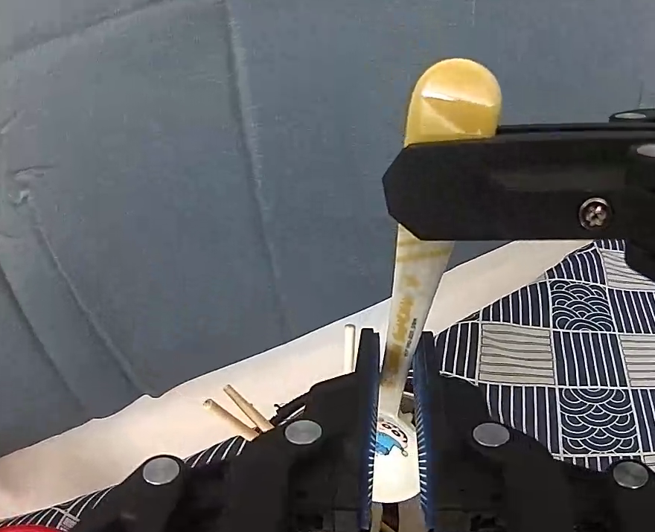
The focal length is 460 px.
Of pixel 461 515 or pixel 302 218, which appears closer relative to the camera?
pixel 461 515

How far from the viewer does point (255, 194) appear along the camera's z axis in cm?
33.0

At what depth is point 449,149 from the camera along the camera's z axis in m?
0.073

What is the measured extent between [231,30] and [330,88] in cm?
8.6

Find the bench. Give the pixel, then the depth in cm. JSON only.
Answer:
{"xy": [618, 380], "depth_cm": 35.9}

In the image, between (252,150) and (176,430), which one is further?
(176,430)

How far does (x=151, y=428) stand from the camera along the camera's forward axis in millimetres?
368

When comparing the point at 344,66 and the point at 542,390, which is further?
the point at 542,390

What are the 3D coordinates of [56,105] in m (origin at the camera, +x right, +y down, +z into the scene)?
(-0.167, -0.091, 0.230)

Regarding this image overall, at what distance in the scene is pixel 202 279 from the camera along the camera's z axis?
34.9 cm

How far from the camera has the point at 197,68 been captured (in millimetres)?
259

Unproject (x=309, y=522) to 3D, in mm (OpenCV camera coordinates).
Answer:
(-4, 44, 69)

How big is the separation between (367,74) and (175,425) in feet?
1.079

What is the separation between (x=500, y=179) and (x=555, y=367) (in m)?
0.384

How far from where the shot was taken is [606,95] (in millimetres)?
466

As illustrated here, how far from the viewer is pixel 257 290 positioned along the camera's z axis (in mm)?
381

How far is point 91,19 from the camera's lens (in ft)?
0.697

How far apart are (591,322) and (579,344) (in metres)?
0.038
